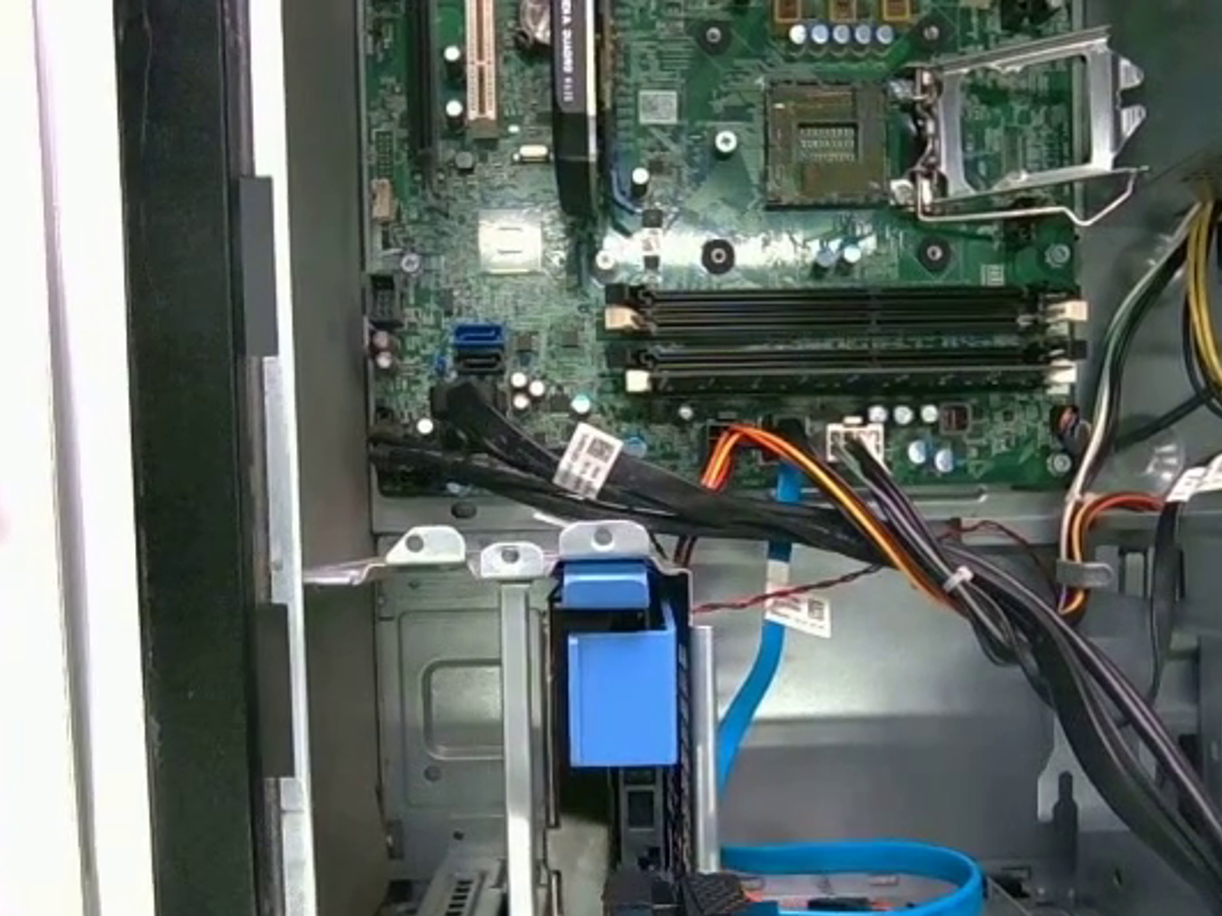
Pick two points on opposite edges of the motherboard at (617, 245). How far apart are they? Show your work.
Real size ≈ 24.3 cm
Endpoints: (369, 245), (1073, 245)
Size in the image = 1073 - 369 = 704 px
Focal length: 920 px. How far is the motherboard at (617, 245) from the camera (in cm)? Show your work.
Depth = focal length * real size / size in the image = 920 * 24.3 / 704 = 31.8 cm
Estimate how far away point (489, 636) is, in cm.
33.2
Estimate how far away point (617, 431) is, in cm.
31.4
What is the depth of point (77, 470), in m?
0.33
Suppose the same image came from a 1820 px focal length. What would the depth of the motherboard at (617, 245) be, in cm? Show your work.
Depth = focal length * real size / size in the image = 1820 * 24.3 / 704 = 62.8 cm
